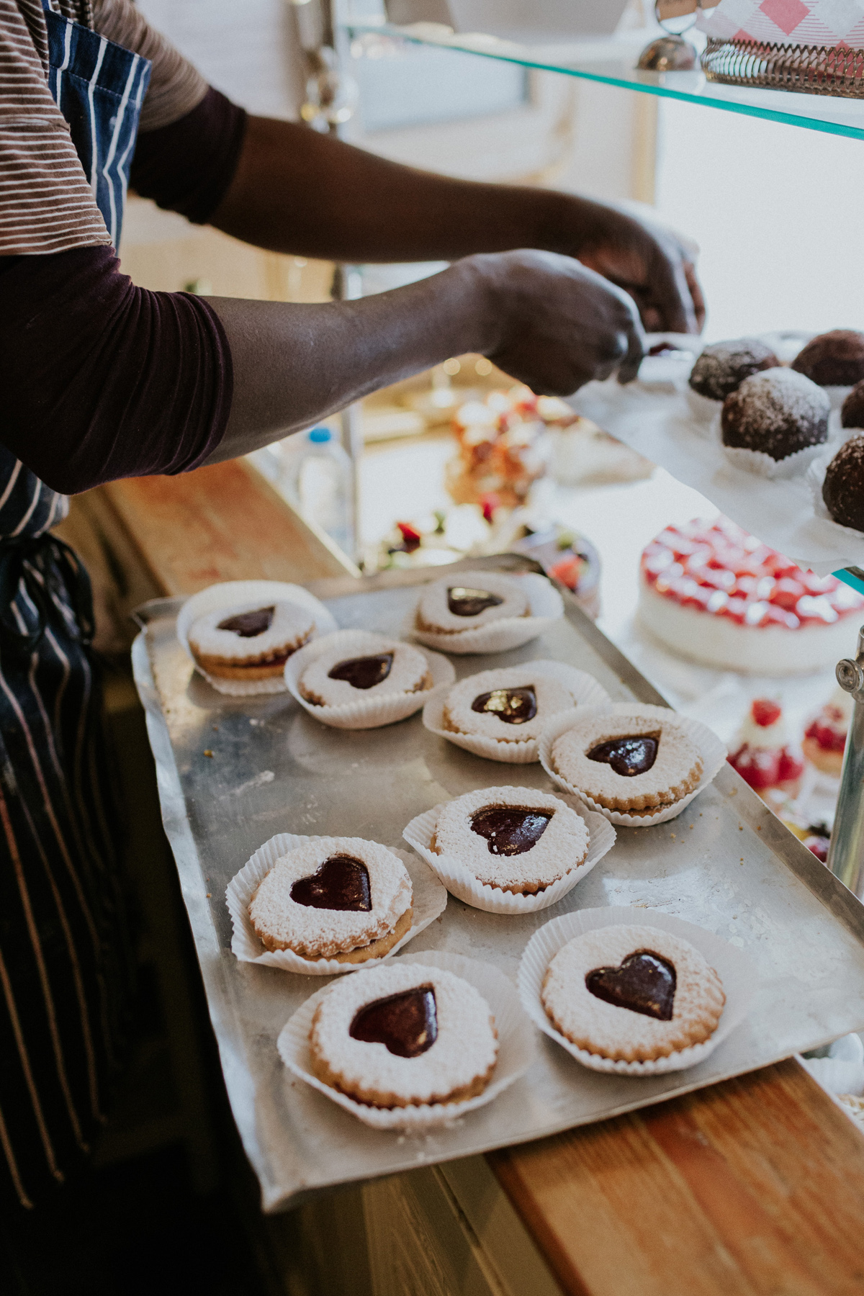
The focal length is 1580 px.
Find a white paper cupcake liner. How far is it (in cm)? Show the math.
Position in the image: (429, 1114)
Endpoints: (294, 1075), (530, 1025)
Apparent size = sqrt((530 - 294)**2 + (1075 - 1025)**2) = 241 px
True size ~ 10.0 cm
Distance from the camera = focal length * true size / apparent size = 1580 * 10.0 / 241 = 65.6 cm
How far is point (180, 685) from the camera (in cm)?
90.0
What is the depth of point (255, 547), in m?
1.118
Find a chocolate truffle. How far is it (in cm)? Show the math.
Position in the image: (776, 414)
Endpoints: (721, 420), (829, 408)
Apparent size = sqrt((829 - 721)**2 + (420 - 408)**2) = 109 px
True size ~ 5.5 cm
Distance from the camera = focal length * true size / apparent size = 1580 * 5.5 / 109 = 79.7 cm
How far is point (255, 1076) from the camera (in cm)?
64.7
